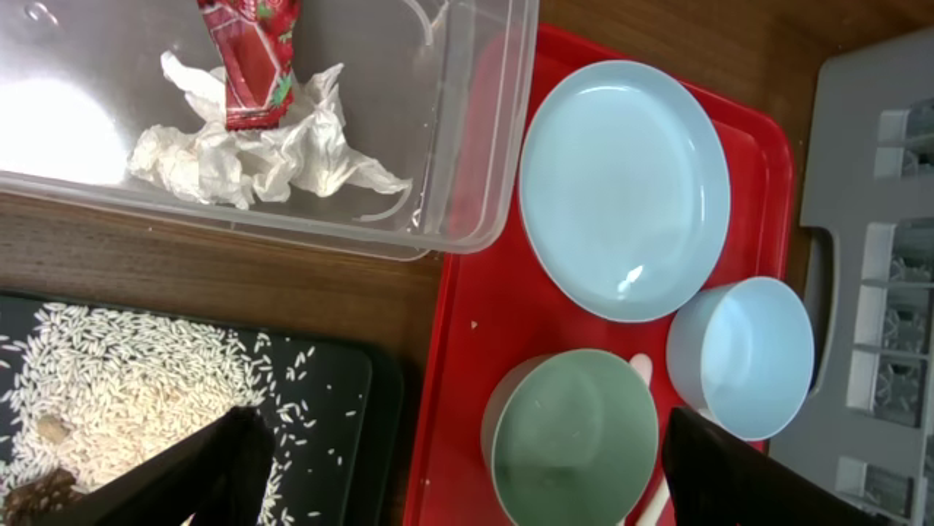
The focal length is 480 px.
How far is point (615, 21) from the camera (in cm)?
35.8
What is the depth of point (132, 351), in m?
0.241
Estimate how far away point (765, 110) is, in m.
0.416
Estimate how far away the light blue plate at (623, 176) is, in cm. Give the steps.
Real size ≈ 18.4 cm
Opposite edges: (624, 62), (624, 320)
Apparent size = 320 - 62 = 258 px
Depth = focal length * real size / apparent size = 480 * 18.4 / 258 = 34.2 cm
